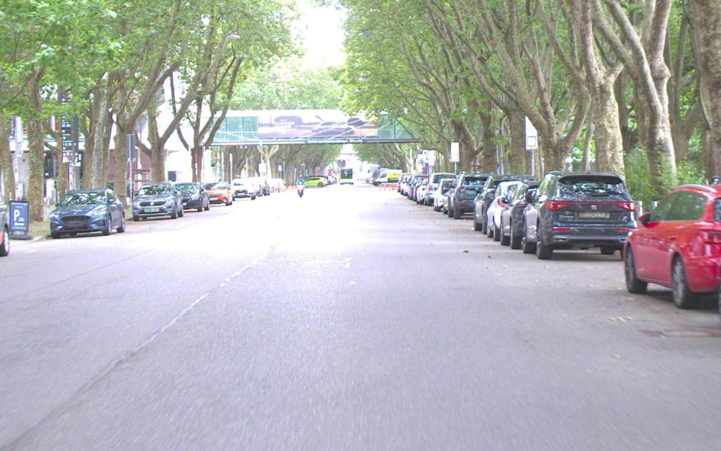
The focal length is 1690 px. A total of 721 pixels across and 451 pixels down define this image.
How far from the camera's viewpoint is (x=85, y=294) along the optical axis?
910 inches

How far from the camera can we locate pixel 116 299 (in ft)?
71.7

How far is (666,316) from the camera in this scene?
18.7 m

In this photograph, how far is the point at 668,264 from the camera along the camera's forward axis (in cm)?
2062

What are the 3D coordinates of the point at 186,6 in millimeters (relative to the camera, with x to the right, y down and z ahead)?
(-7277, -9075, 70755)

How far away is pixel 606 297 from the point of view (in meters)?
21.3

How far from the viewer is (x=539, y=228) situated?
34.2 meters

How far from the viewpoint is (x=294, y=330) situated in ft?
55.1

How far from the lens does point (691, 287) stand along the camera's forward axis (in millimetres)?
19596

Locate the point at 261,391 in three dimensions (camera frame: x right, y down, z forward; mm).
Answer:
(-712, 1191, 12288)

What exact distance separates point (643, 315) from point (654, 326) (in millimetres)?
1522

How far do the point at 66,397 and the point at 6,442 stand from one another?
2192 mm

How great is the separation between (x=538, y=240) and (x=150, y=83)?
47.0 meters

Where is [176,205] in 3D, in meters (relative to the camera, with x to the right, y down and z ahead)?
(-7.52, -0.80, 69.40)

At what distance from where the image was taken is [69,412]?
11.3 meters

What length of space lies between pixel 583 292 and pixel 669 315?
141 inches
